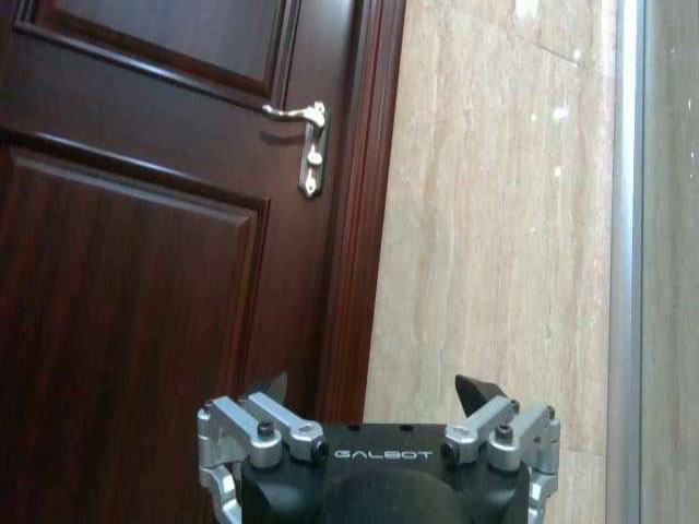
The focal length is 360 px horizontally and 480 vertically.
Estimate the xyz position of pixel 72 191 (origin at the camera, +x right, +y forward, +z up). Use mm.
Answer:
(-471, 588, 93)

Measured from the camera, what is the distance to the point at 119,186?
606mm

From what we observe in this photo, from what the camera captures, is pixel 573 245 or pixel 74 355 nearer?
pixel 74 355

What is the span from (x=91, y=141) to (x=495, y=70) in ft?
2.46

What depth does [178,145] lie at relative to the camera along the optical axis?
0.64 meters

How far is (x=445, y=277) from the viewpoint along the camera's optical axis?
626 mm

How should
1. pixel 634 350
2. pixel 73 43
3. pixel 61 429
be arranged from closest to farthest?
pixel 61 429 < pixel 73 43 < pixel 634 350

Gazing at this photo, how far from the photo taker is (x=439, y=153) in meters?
0.65

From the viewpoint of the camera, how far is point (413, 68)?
2.164 ft

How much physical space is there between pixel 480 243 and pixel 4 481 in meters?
0.81

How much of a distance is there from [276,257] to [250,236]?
0.181 feet

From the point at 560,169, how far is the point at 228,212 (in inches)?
25.81

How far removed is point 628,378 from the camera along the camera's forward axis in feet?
2.17

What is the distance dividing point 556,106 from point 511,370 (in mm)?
424

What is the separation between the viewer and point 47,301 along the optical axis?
1.858 feet

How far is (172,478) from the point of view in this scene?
58.8 centimetres

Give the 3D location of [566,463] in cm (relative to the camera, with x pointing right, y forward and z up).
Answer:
(39.1, 64.7, -27.3)

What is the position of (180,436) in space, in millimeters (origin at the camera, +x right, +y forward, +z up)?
(-293, 596, -216)

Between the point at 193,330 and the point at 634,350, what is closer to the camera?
the point at 193,330

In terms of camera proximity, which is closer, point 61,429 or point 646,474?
point 61,429

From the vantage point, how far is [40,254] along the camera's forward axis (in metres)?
0.57

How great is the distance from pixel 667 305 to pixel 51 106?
3.962ft

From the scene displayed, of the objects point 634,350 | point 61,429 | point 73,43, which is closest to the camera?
point 61,429
